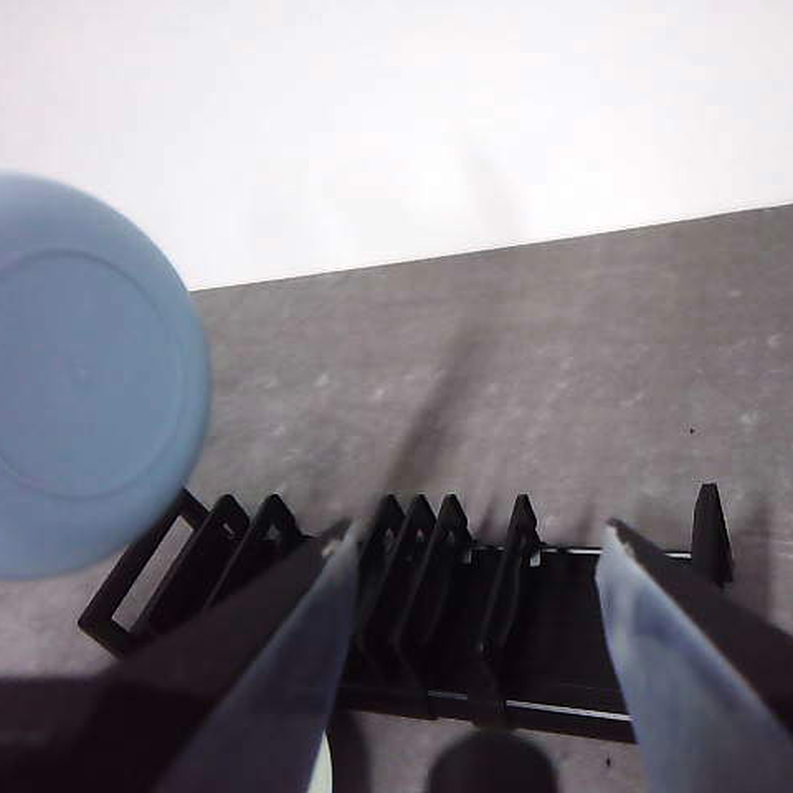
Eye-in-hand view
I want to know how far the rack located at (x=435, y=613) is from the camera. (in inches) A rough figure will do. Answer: 18 inches.
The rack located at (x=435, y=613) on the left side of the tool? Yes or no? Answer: Yes.
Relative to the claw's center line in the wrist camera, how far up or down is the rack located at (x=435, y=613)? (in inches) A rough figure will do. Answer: Down 9 inches.
